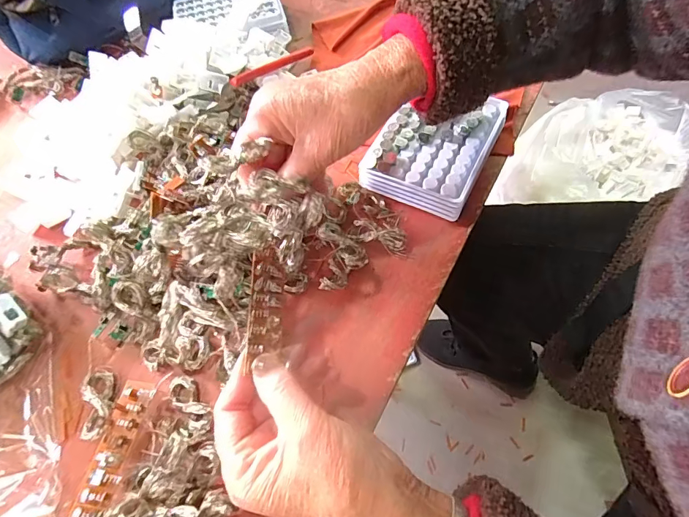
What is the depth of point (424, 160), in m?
0.367
